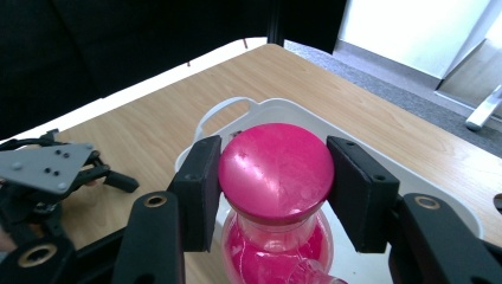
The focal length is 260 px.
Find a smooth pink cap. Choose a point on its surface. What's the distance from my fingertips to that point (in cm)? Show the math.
Where the fingertips would meet: at (270, 156), depth ≈ 11.2 cm
Smooth pink cap: at (276, 170), depth ≈ 7.9 cm
Ahead = object depth - fingertip depth = 7.9 - 11.2 = -3.3 cm
Right of the fingertips ≈ -0.1 cm
Down from the fingertips ≈ 0.2 cm
Straight-line distance = √(ahead² + right² + down²) = √((-3.3)² + (-0.1)² + 0.2²) = 3.3 cm
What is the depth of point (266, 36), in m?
1.63
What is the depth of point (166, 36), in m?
1.23
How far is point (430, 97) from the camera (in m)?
1.55
